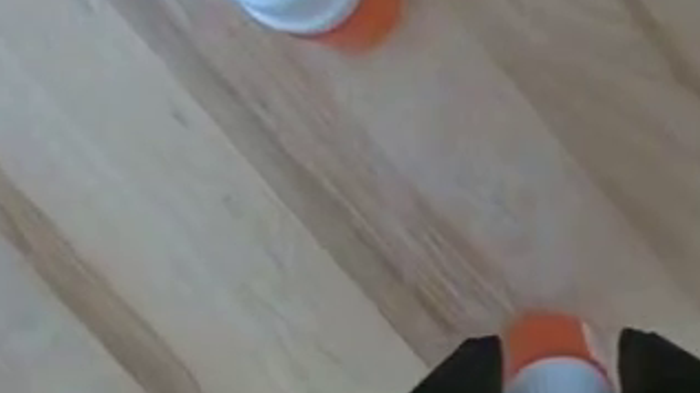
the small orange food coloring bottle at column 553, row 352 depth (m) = 0.108
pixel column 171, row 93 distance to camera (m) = 0.140
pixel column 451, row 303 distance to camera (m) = 0.132
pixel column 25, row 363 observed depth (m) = 0.154
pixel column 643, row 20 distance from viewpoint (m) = 0.118
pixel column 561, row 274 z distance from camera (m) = 0.126
